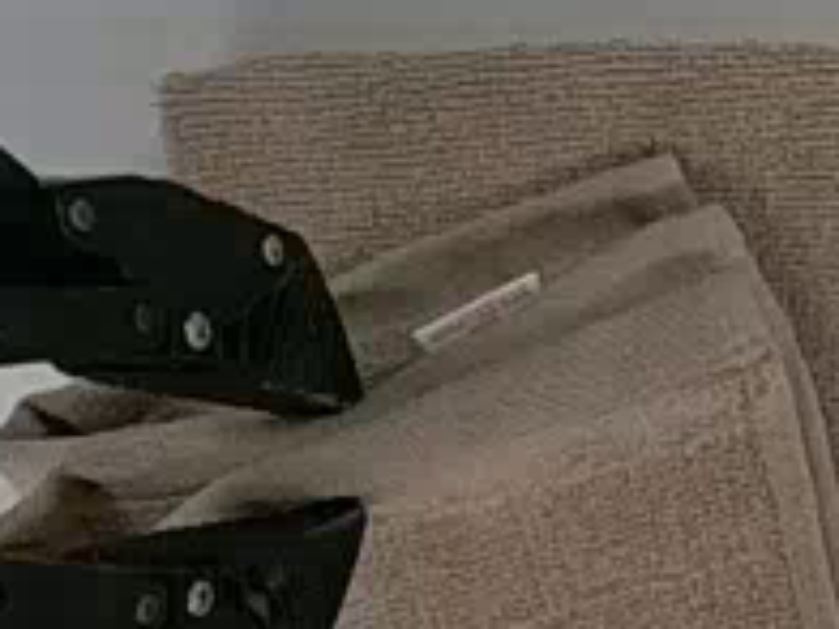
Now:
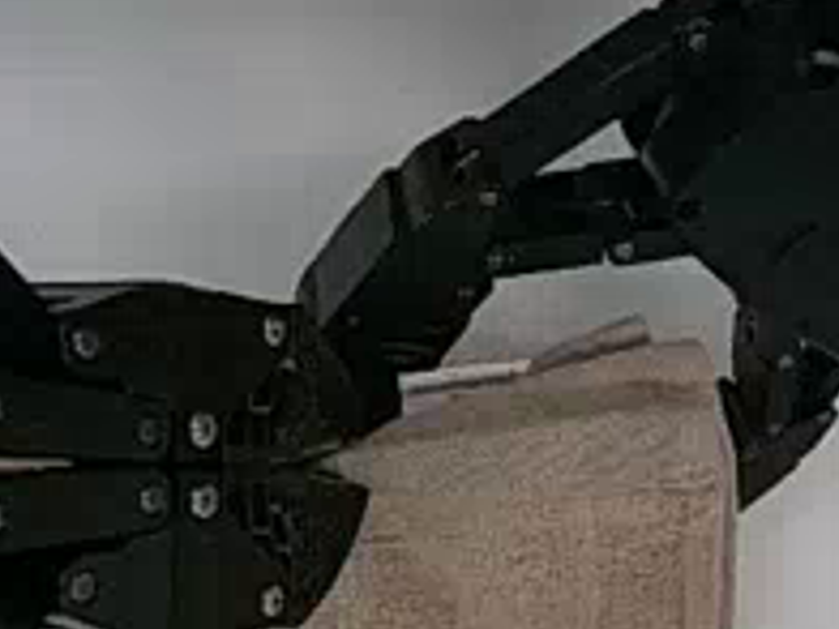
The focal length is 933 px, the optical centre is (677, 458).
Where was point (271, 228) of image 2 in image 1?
out of view
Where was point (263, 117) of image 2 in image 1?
out of view
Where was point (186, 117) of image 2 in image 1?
out of view
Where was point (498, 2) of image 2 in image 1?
out of view
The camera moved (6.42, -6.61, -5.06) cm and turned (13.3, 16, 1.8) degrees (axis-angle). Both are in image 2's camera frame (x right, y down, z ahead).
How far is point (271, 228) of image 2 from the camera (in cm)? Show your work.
Same point in image 1: out of view, so can't triangulate
Depth ~ 27.5 cm
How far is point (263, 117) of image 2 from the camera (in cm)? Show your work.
Same point in image 1: out of view, so can't triangulate
Depth ~ 27.4 cm
